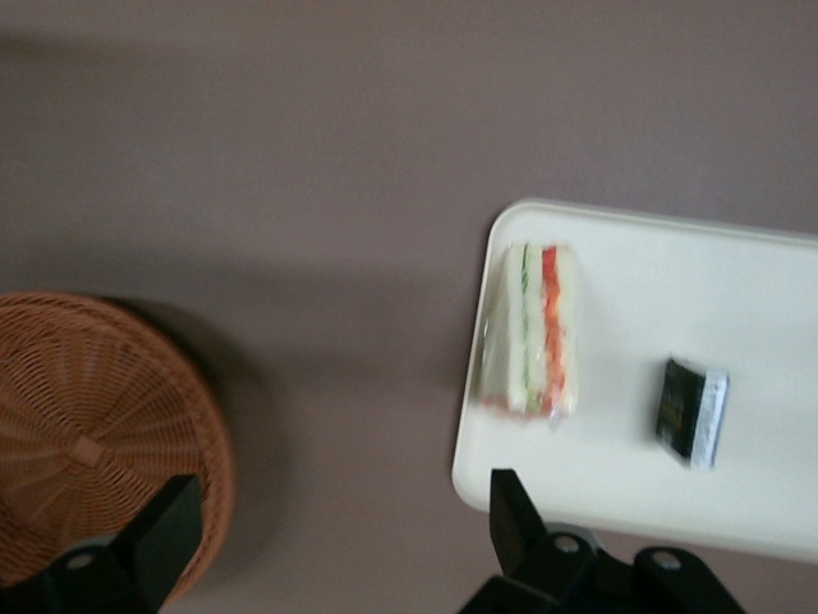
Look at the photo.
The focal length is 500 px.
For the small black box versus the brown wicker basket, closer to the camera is the small black box.
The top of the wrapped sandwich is 0.05 metres above the work surface.
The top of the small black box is 0.06 metres above the work surface.
